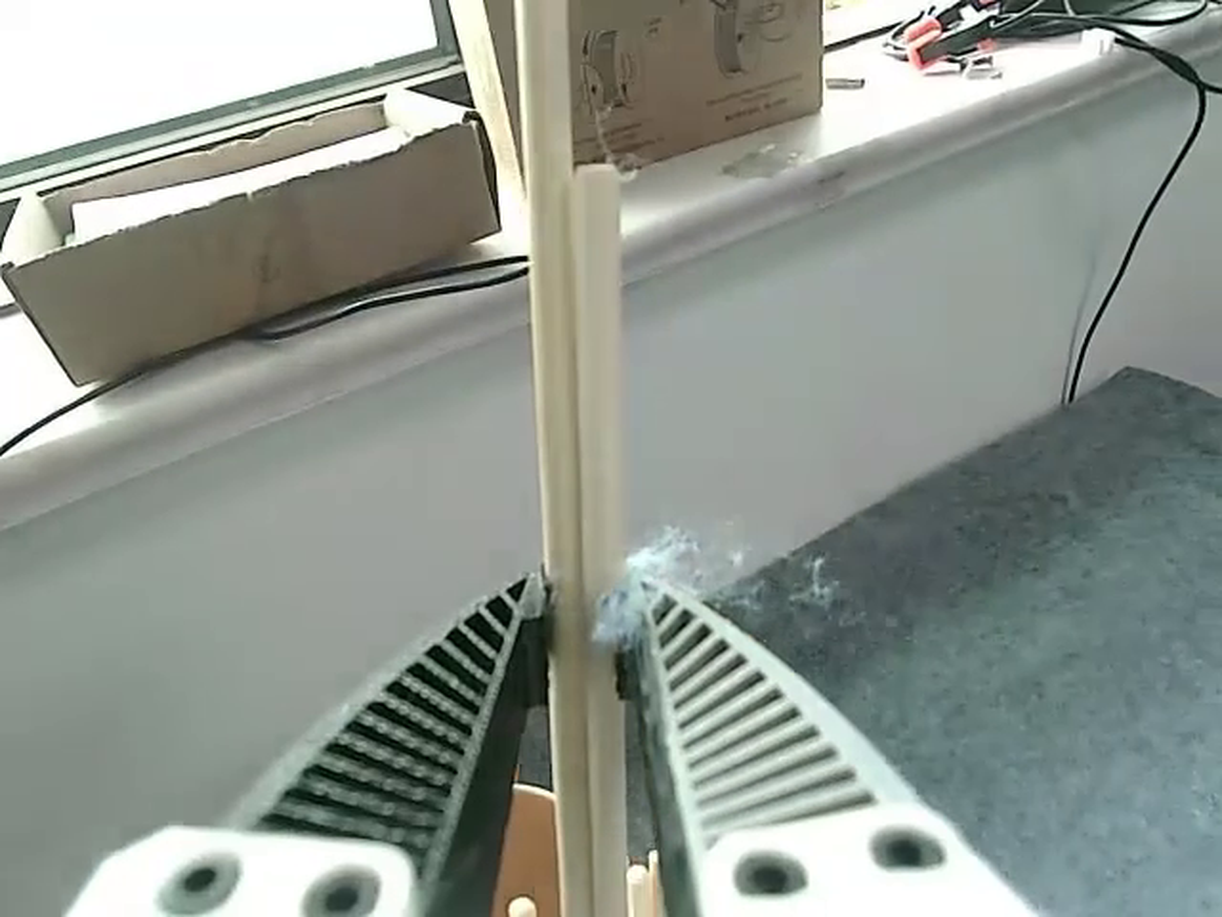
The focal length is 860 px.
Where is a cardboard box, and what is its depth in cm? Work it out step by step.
Location: (298, 214)
Edges: (17, 302), (489, 166)
Apparent size = sqrt((489 - 17)**2 + (302 - 166)**2) = 491 px
Physical size ~ 18.9 cm
Depth = focal length * physical size / apparent size = 860 * 18.9 / 491 = 33.1 cm
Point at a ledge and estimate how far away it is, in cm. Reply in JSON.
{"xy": [697, 201], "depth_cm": 40.8}
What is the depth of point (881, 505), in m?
0.604
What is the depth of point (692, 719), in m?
0.100
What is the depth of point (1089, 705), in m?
0.446
